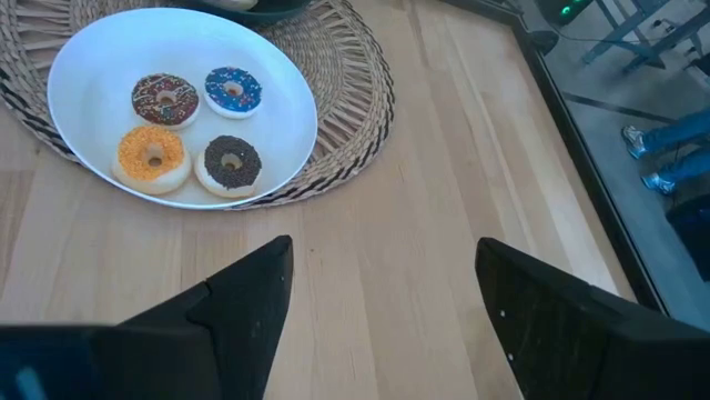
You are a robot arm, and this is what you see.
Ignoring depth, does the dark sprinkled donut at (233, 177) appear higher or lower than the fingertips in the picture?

Higher.

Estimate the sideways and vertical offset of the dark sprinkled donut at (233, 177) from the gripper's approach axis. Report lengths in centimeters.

Left by 10.2 cm, then down by 2.5 cm.

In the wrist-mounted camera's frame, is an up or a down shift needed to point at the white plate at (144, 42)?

Up.

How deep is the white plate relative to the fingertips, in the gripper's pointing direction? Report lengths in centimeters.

23.8 cm.

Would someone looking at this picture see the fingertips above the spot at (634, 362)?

Yes.

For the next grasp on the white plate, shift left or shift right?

Left.

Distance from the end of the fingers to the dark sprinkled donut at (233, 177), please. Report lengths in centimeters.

19.6 cm.

